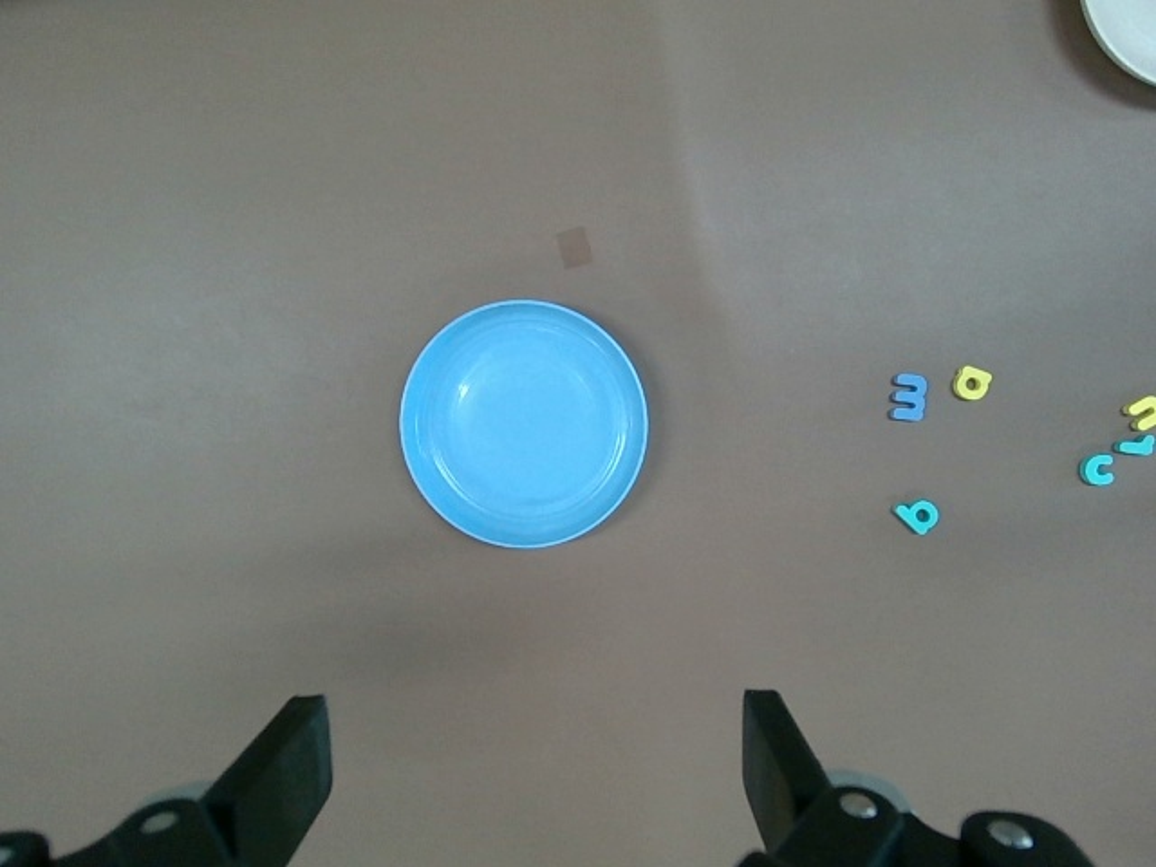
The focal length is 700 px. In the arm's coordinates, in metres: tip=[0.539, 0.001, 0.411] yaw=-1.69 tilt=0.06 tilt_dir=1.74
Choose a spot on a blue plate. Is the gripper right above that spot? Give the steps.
Blue plate: pixel (522, 423)
Going straight down, the gripper lands at: (601, 464)
Gap right in the picture ≈ -0.063 m
Gap up in the picture ≈ 0.034 m
Picture right, in the arm's axes = (cos(yaw), sin(yaw)) = (cos(-1.69), sin(-1.69)) = (-0.119, -0.993)
Picture up, in the arm's axes = (-sin(yaw), cos(yaw)) = (0.993, -0.119)
Move = gap right × picture right + gap up × picture up = -0.063 × (-0.119, -0.993) + 0.034 × (0.993, -0.119) = (0.041, 0.059) m
Goal = tip + move = (0.539, 0.001) + (0.041, 0.059) = (0.580, 0.060) m
Length of the move = √(0.041² + 0.059²) = 0.072 m
Lined up (within 0.02 m)? 0.072 ≥ 0.02, so no
